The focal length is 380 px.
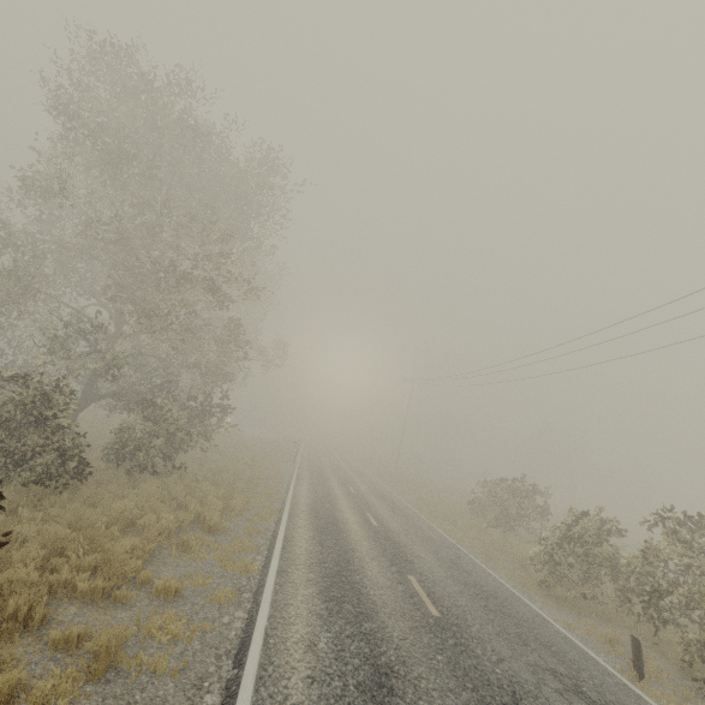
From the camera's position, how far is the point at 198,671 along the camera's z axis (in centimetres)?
534

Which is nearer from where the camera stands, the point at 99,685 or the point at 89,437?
the point at 99,685

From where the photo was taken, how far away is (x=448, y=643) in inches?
286

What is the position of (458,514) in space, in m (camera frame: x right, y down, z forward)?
(6.20, 9.53, 22.87)

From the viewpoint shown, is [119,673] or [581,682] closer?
[119,673]

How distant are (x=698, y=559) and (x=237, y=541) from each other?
11.6 meters

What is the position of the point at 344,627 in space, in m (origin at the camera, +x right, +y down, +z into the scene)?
(-0.16, 4.95, 7.01)

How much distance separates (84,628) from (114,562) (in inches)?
68.1

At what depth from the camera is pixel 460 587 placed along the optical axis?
10587mm

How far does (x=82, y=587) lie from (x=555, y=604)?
12350 millimetres

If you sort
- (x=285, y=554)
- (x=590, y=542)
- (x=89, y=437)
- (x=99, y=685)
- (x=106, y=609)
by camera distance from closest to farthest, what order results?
1. (x=99, y=685)
2. (x=106, y=609)
3. (x=285, y=554)
4. (x=590, y=542)
5. (x=89, y=437)

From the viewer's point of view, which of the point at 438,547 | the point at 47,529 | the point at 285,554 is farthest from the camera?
the point at 438,547

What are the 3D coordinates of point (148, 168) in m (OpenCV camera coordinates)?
(-7.67, -6.89, 14.19)

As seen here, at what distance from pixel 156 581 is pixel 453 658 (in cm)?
543

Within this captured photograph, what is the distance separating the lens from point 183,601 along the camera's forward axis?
278 inches

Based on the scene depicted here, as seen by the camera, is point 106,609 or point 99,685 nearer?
point 99,685

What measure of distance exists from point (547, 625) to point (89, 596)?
33.1ft

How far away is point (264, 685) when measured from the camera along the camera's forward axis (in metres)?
5.15

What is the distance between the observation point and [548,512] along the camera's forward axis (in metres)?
21.6

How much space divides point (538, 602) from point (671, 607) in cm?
346

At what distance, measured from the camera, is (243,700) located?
189 inches

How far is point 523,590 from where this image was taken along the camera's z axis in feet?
41.7

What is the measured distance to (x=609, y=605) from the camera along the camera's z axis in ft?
37.7
